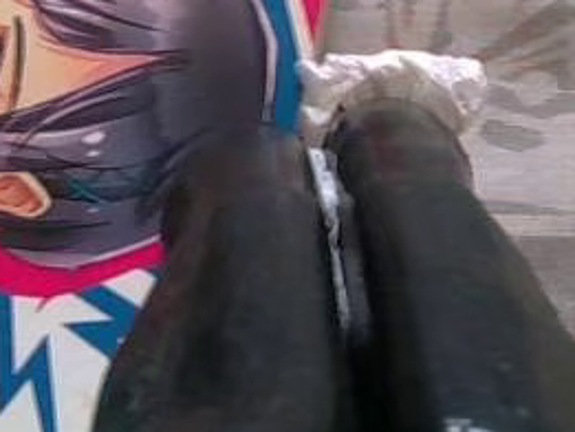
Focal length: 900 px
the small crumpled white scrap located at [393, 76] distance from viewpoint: 119 mm
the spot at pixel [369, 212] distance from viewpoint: 90 mm
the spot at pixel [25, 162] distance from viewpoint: 108 mm
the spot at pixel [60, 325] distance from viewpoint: 105 mm
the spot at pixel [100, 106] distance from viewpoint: 109 mm
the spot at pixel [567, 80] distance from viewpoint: 126 mm
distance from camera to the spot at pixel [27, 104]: 110 mm
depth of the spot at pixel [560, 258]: 124 mm
